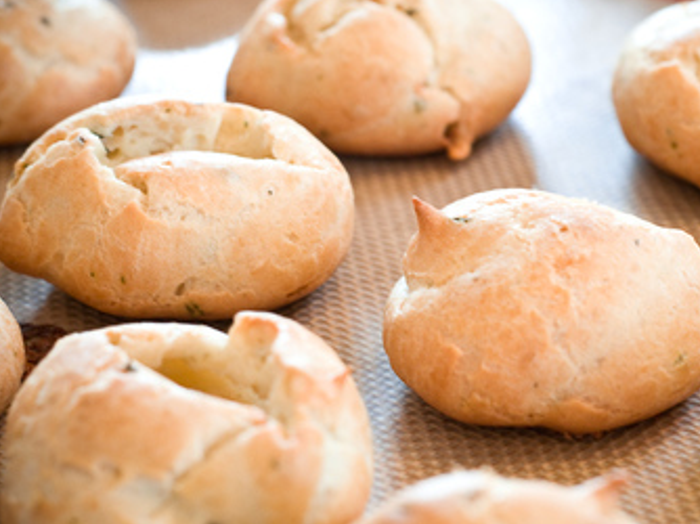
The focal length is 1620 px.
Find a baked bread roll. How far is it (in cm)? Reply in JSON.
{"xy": [175, 208], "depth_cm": 25.2}
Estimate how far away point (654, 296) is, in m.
0.236
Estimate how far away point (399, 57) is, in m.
0.299
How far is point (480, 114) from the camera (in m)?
0.309
